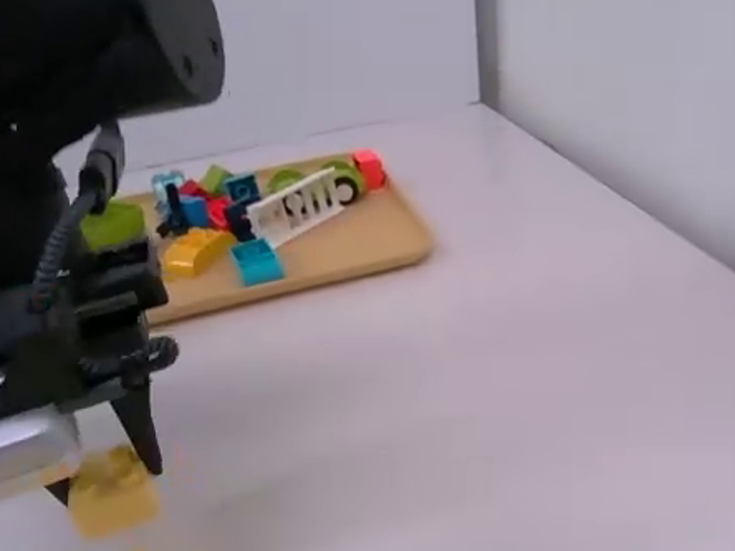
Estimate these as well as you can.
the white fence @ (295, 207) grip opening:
4.1 cm
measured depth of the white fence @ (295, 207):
59.0 cm
